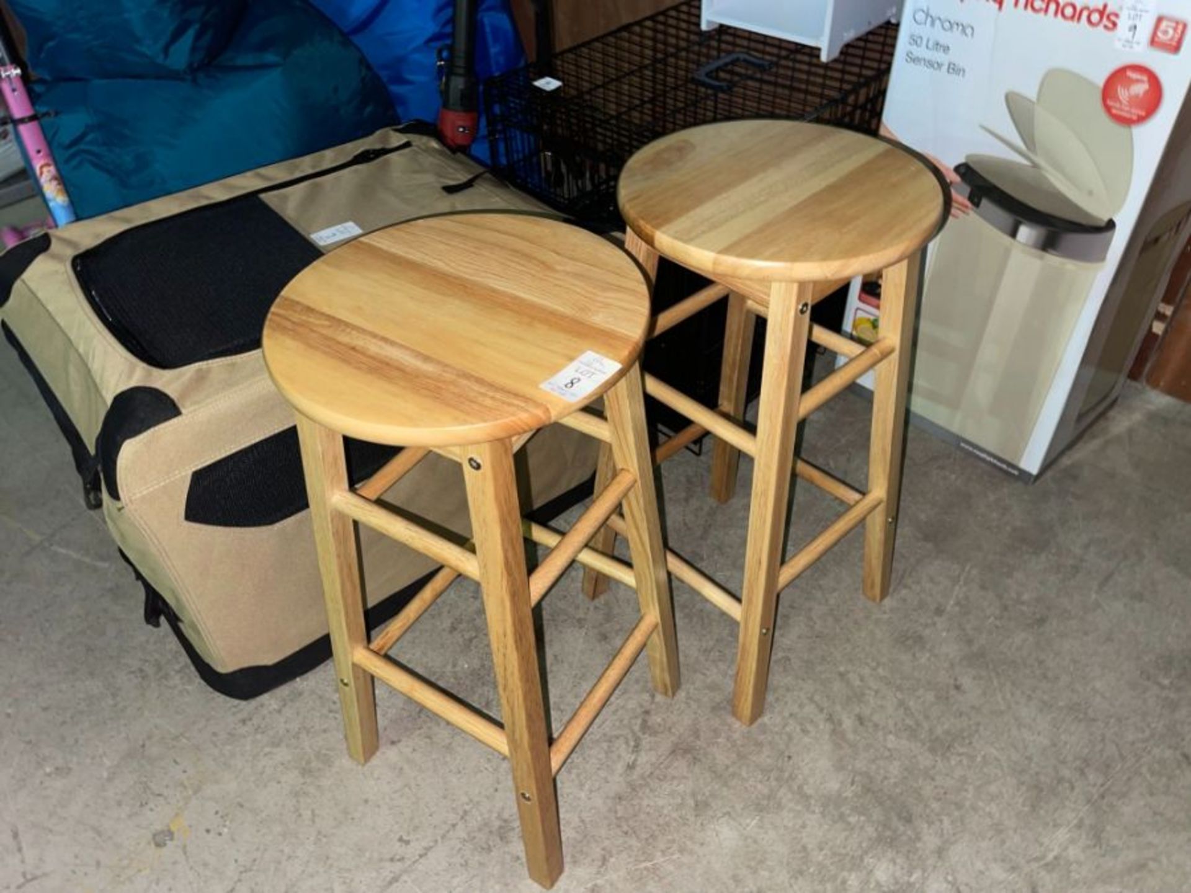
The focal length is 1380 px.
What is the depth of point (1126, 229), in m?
1.648
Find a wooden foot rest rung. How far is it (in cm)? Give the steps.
Position in the image: (600, 692)
Edge pixels: (551, 771), (653, 617)
Span in pixels = √((653 − 551)² + (771 − 617)²) = 185 px
Physical span ≈ 19.4 cm
Depth = focal length × physical span ÷ span in pixels = 1380 × 19.4 ÷ 185 = 144.7 cm
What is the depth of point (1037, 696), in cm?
165.4
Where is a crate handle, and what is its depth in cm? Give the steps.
Position in the image: (724, 63)
Edge pixels: (695, 79), (768, 59)
Span in pixels = √((768 − 695)² + (79 − 59)²) = 76 px
Physical span ≈ 10.2 cm
Depth = focal length × physical span ÷ span in pixels = 1380 × 10.2 ÷ 76 = 185.2 cm
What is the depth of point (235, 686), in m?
1.640
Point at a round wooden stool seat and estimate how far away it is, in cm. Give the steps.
Position in the image: (455, 327)
Edge pixels: (266, 359), (648, 296)
Span in pixels = √((648 − 266)² + (359 − 296)²) = 387 px
Physical span ≈ 35.1 cm
Depth = focal length × physical span ÷ span in pixels = 1380 × 35.1 ÷ 387 = 125.2 cm
